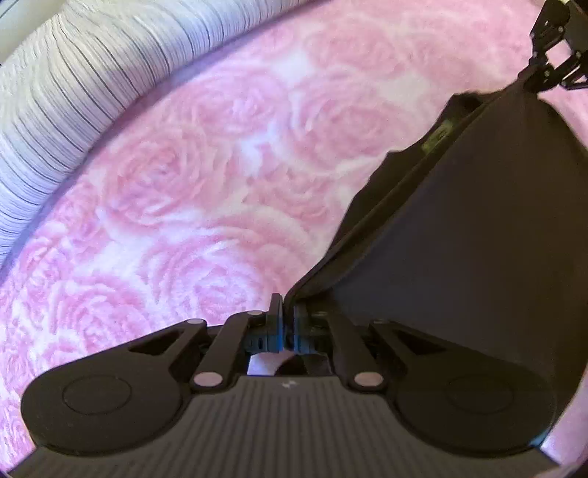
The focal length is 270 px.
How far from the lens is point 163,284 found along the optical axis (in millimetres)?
215

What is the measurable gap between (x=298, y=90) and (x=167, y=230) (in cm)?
18.5

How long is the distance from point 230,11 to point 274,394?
1.096ft

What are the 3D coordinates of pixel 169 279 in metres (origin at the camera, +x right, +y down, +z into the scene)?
(-0.103, 0.034, 0.216)

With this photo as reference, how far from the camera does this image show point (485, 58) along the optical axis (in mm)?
249

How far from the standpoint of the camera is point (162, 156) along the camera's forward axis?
0.244 meters

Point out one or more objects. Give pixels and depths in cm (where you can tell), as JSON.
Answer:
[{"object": "striped pale pillow", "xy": [74, 92]}, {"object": "pink rose-patterned bedspread", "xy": [191, 184], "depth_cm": 23.4}, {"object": "dark garment", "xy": [459, 228]}]

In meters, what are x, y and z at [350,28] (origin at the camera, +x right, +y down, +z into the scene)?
(0.075, -0.269, 0.270)

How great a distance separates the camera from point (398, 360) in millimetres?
72

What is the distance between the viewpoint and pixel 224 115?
0.249m

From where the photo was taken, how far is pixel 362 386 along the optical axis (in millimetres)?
62

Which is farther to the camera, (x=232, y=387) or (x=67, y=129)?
(x=67, y=129)

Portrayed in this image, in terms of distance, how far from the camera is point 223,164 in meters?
0.236

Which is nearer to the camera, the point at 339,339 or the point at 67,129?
the point at 339,339

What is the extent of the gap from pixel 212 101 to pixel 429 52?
26.8cm

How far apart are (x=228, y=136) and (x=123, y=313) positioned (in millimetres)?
192

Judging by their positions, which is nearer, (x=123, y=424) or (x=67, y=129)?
(x=123, y=424)

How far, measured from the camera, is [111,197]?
23.7cm
